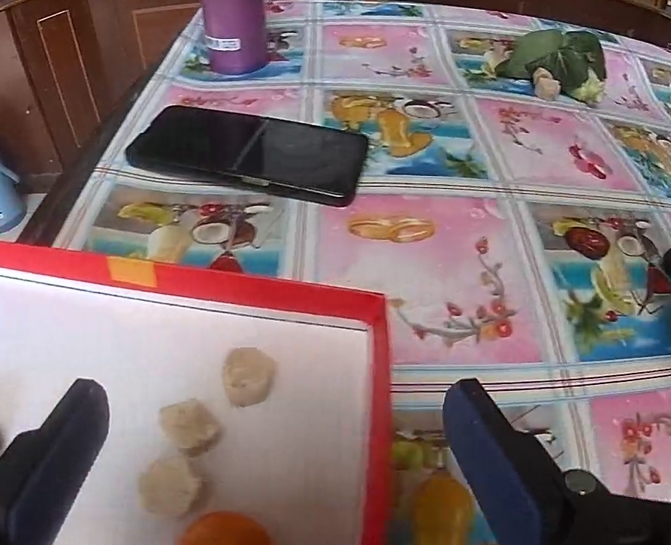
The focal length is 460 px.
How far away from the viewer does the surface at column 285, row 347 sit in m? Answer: 0.221 m
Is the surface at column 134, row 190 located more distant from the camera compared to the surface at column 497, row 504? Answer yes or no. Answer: yes
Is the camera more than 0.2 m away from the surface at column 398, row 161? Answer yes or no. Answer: yes
